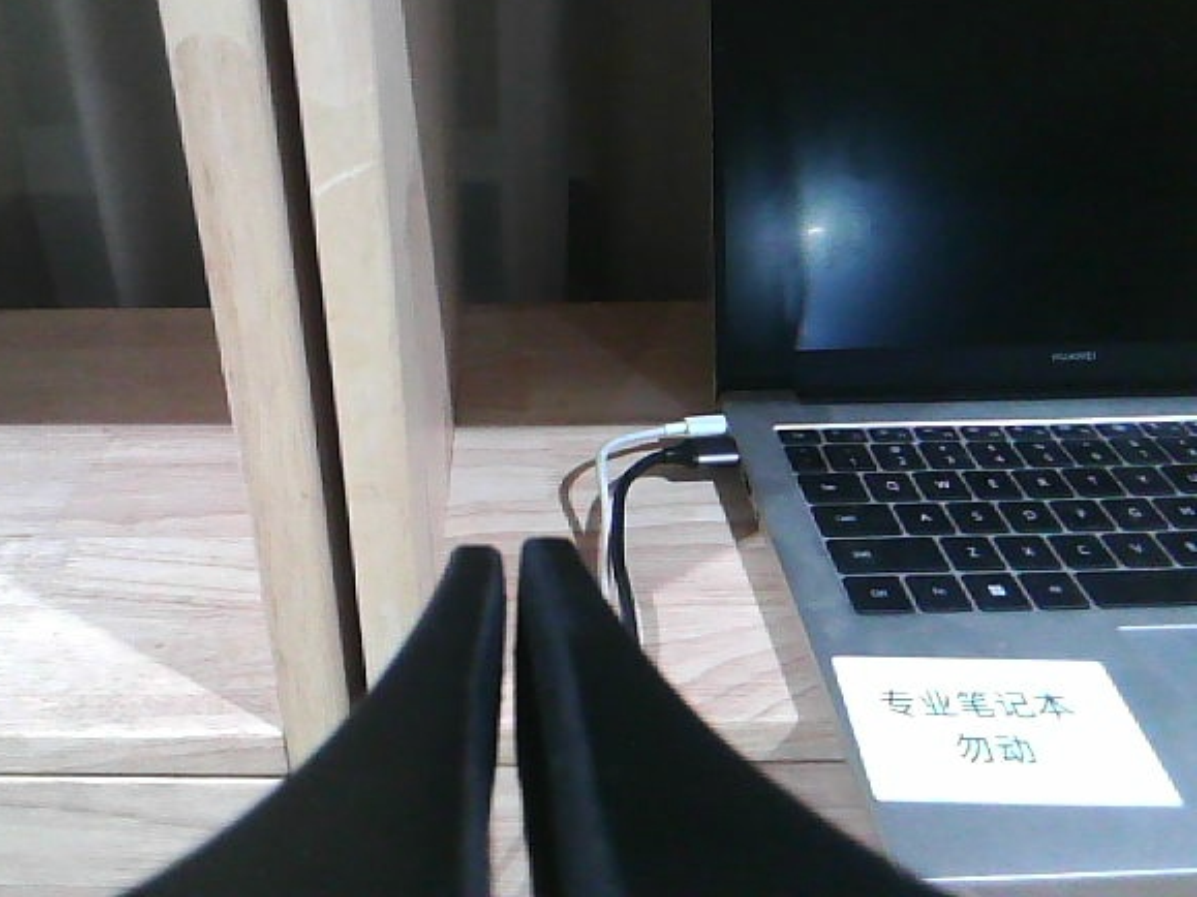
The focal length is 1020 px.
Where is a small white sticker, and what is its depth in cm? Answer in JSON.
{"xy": [952, 730], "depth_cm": 28.6}
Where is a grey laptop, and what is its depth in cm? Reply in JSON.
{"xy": [956, 85], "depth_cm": 42.8}
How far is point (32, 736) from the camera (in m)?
0.304
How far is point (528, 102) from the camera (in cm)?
60.0
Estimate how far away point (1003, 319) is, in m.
0.443
